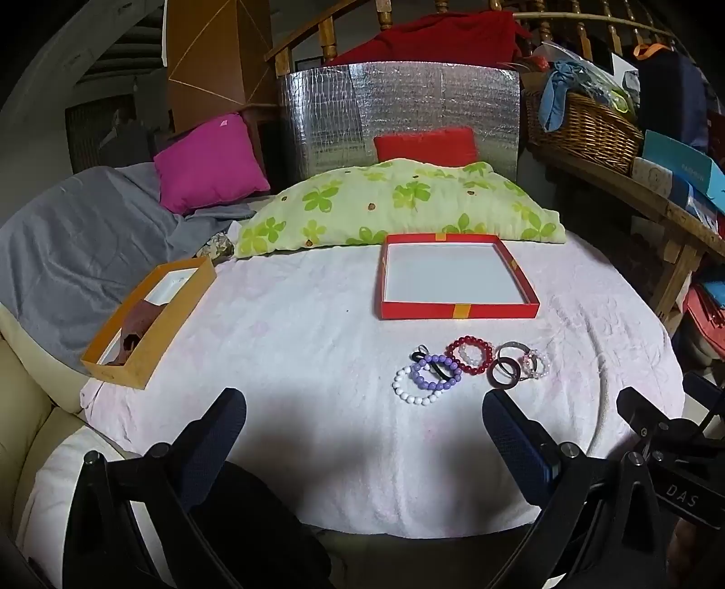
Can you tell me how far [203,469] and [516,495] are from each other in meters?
0.305

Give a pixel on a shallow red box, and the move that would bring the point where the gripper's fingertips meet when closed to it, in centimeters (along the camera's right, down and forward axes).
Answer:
(458, 312), offset (14.9, -3.3, 28.1)

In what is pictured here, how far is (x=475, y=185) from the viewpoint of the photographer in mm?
635

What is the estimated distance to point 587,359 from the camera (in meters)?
0.319

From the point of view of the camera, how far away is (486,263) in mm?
535

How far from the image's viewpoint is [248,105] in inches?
30.27

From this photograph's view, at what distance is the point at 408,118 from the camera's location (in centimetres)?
93.8

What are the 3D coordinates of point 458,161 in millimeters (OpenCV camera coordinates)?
(390, -604, 954)

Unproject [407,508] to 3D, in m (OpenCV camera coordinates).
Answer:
(0.050, 0.215, 0.246)

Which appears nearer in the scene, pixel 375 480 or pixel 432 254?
pixel 375 480

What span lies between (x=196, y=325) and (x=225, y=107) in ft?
2.869

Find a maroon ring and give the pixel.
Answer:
[503, 372]

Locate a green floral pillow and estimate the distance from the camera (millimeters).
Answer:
[399, 204], 626 millimeters

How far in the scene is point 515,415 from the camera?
8.1 centimetres

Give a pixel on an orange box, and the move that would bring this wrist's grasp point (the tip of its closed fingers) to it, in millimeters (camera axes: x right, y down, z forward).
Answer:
(150, 344), offset (-381, 25, 261)

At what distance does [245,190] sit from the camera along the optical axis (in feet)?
2.676

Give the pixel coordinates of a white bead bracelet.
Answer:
(417, 393)

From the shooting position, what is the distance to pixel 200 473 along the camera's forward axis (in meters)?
0.065

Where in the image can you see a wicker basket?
(584, 132)

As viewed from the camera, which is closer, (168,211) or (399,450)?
(399,450)

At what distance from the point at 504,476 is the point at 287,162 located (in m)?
1.308

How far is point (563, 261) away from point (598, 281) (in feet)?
0.348

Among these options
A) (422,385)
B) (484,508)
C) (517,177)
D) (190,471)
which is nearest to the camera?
(190,471)
